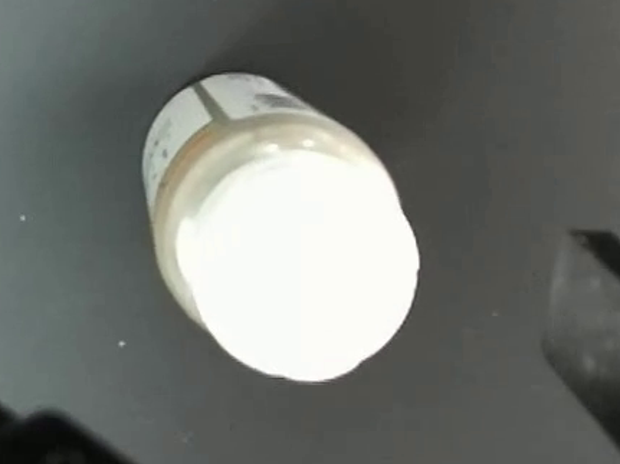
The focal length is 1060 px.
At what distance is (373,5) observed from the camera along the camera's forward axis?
29.8 cm

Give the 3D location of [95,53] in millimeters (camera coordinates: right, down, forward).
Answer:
(-59, -50, 287)

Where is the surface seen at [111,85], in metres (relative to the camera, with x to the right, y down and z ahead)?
(-0.055, -0.041, 0.290)

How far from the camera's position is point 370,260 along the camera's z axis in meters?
0.196

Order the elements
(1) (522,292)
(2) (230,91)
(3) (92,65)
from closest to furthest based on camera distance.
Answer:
(2) (230,91) → (3) (92,65) → (1) (522,292)

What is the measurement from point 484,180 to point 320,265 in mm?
134

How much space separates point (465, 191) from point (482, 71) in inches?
1.37

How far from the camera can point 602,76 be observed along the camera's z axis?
1.038 feet

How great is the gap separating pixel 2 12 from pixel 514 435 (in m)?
0.198

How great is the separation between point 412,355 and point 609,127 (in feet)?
0.281

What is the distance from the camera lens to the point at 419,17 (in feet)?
0.990

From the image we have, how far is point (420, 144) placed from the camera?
31.2 cm

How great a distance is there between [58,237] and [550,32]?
149 millimetres

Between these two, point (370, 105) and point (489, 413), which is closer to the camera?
point (370, 105)

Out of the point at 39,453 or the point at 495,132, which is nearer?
the point at 39,453

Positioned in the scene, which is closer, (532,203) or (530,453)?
(532,203)

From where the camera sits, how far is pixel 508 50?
1.015ft

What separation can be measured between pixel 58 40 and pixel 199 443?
0.424 ft

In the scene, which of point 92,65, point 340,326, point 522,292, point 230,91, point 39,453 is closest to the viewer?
point 39,453

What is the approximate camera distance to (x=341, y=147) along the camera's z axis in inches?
8.34

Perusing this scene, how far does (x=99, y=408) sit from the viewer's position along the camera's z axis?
0.318m

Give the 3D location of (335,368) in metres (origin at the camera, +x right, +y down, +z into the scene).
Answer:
(0.004, 0.024, 0.196)

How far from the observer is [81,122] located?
292mm
